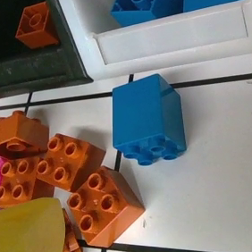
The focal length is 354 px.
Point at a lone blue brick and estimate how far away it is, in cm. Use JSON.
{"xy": [148, 118], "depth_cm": 19.3}
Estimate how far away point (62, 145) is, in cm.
22.7
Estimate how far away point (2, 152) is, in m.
0.254
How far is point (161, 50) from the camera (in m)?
0.206
